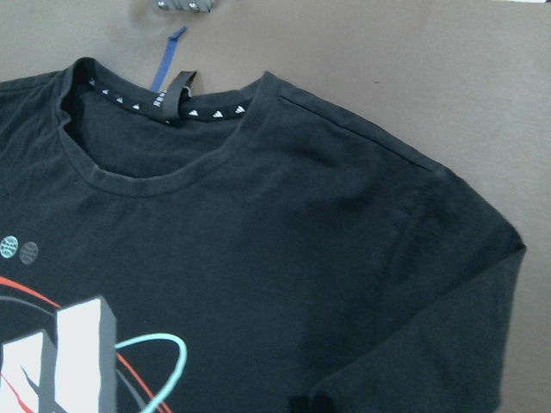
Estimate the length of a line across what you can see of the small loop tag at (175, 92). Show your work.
Physical size ≈ 1.9 cm
Opposite edges: (167, 89), (188, 98)
Apparent size = √((188 − 167)² + (98 − 89)²) = 23 px
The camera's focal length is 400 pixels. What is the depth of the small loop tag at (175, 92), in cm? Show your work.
Depth = focal length × physical size / apparent size = 400 × 1.9 / 23 = 33.0 cm
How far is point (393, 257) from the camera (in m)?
0.247
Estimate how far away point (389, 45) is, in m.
0.304
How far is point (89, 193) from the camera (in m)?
0.323
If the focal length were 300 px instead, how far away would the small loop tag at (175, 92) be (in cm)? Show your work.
Depth = focal length × physical size / apparent size = 300 × 1.9 / 23 = 24.8 cm
